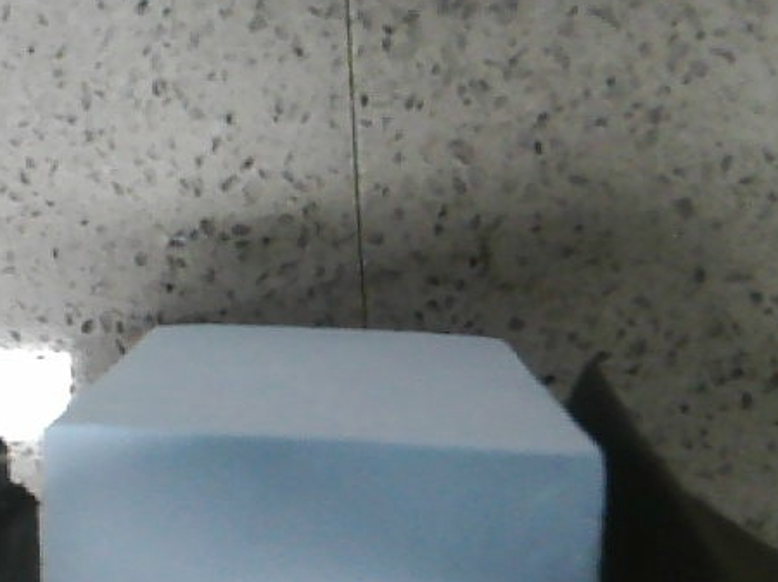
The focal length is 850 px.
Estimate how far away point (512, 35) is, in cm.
14.0
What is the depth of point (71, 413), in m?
0.095
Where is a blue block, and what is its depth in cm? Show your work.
Position in the image: (291, 512)
Opposite edges: (45, 510), (602, 510)
Apparent span = 602 − 45 = 557 px
Actual span ≈ 5.8 cm
Depth = focal length × actual span ÷ apparent span = 850 × 5.8 ÷ 557 = 8.9 cm
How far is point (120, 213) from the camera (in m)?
0.148
